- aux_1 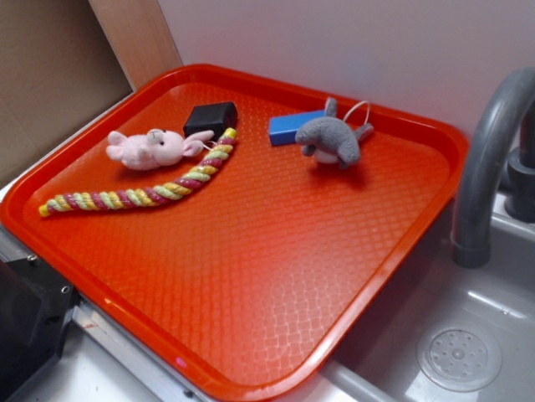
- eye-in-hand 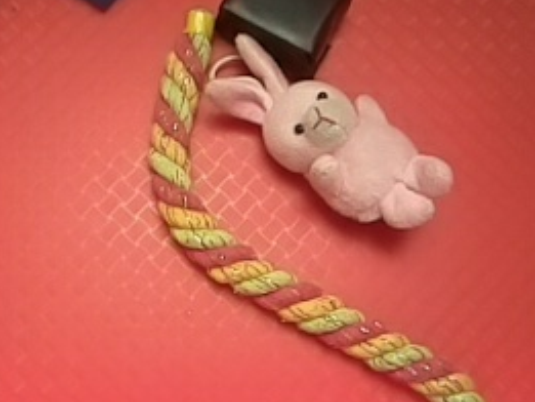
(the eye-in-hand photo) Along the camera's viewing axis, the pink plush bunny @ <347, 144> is 28 centimeters out.
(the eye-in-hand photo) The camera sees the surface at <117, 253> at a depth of 29 centimeters.
